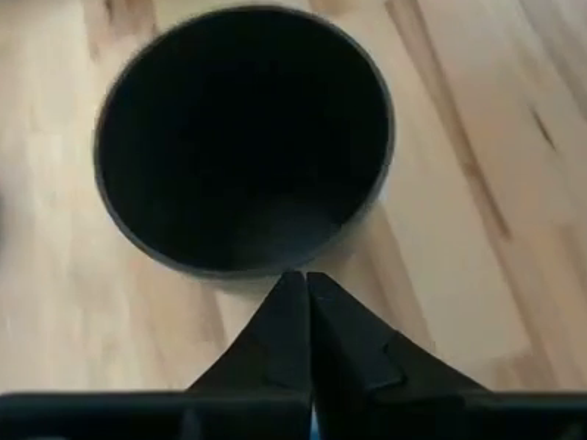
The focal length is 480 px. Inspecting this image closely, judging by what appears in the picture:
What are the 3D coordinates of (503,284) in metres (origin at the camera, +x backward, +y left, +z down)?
(-0.232, -0.099, 0.030)

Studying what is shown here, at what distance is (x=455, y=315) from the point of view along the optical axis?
22.9 centimetres

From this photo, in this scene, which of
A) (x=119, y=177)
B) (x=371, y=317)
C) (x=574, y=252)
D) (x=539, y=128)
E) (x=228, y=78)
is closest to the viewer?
(x=371, y=317)

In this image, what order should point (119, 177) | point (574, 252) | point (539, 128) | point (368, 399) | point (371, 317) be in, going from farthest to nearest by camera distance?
point (539, 128) > point (574, 252) > point (119, 177) > point (371, 317) > point (368, 399)

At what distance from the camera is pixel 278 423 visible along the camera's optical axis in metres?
0.036

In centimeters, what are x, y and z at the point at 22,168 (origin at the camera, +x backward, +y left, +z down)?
(-27.3, 16.0, -3.0)

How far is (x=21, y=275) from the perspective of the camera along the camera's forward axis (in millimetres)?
252

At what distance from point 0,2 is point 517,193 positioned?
349 millimetres

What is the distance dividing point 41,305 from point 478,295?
22.0 cm

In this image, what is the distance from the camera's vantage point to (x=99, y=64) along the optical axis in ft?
0.955

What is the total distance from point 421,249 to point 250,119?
0.367 ft

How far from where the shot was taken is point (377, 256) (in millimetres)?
240

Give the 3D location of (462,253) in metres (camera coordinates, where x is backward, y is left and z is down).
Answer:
(-0.238, -0.082, 0.016)

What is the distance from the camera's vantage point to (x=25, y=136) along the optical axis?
11.00 inches

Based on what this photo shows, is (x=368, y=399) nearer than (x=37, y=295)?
Yes

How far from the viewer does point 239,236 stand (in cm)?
23.1

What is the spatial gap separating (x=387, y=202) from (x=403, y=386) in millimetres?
194

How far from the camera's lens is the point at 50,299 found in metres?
0.247

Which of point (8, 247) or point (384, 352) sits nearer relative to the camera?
point (384, 352)

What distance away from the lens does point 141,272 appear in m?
0.247

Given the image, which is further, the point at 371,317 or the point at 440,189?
the point at 440,189

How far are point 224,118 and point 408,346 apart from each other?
124 millimetres

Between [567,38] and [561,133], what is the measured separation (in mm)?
59
